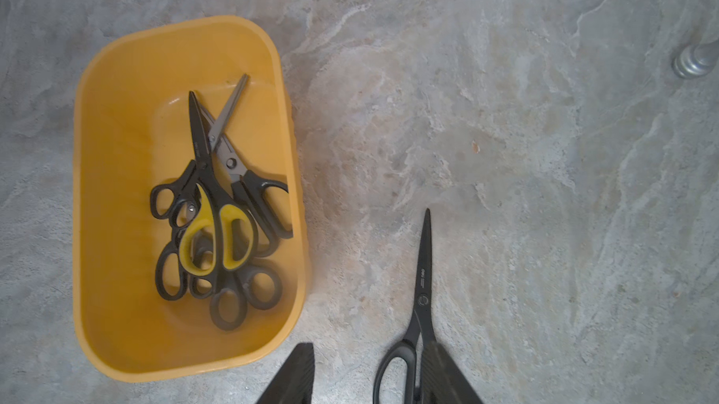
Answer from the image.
the slim black-handled steel scissors at (403, 349) L/R ... Right
gripper advance to level with the slim black-handled steel scissors at (403, 349) ... 88 mm
